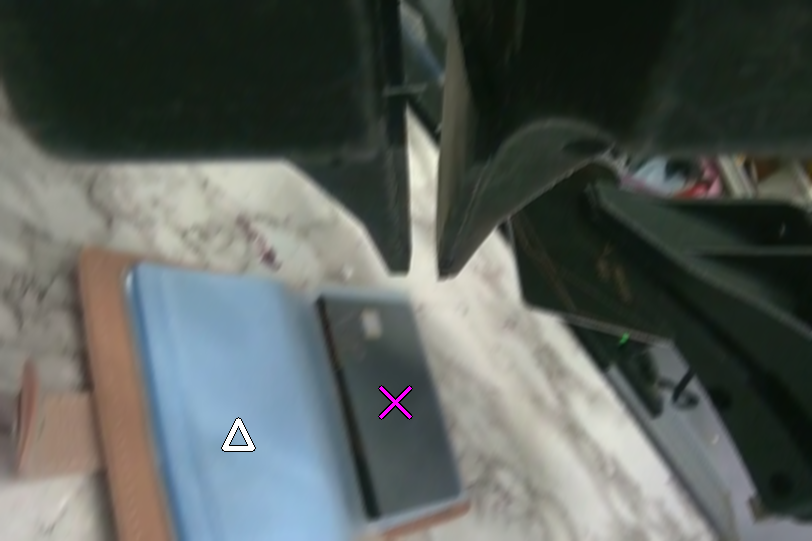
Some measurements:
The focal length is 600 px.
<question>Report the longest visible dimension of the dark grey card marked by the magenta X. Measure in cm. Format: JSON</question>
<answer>{"answer_cm": 8.5}</answer>
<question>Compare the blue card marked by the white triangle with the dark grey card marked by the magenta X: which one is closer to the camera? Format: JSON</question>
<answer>{"answer": "blue card"}</answer>
